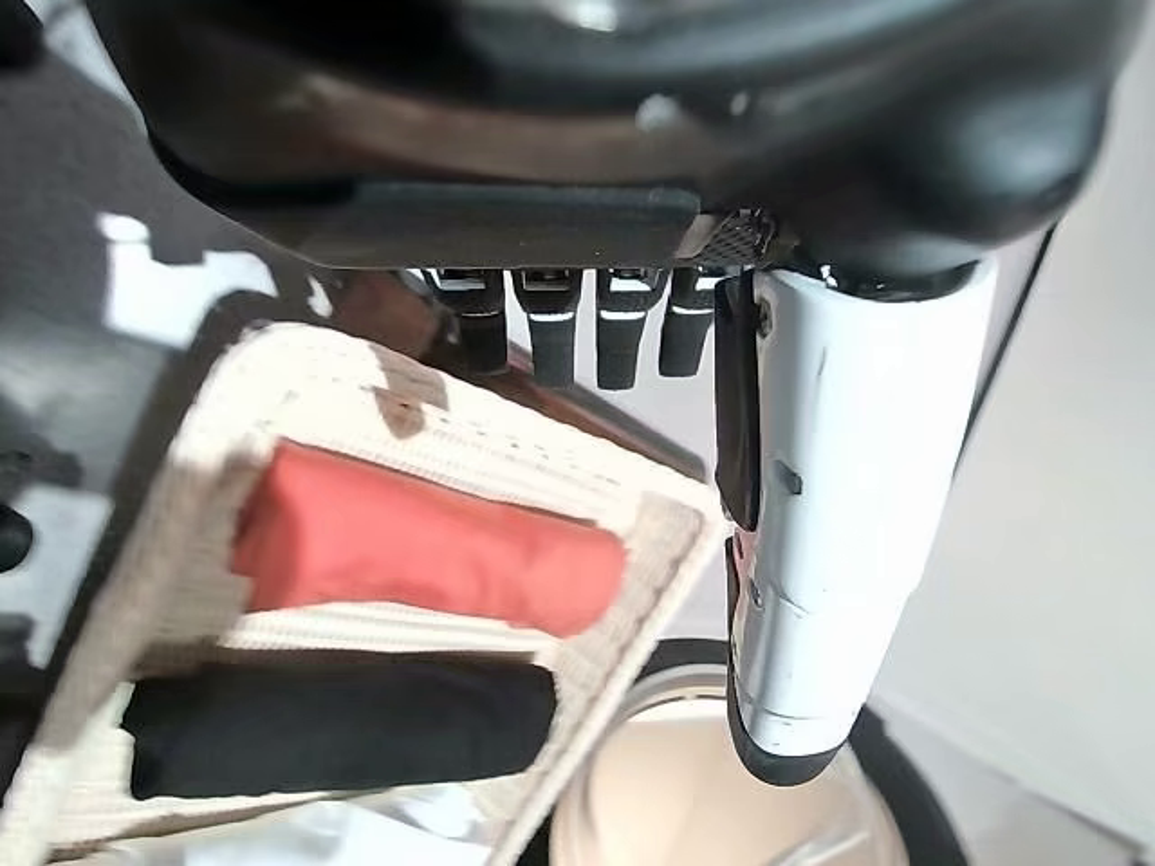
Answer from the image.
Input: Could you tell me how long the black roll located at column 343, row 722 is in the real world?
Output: 232 millimetres.
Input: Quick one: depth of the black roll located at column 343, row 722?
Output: That's 300 millimetres.
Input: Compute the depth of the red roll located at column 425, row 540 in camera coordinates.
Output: About 293 millimetres from the camera.
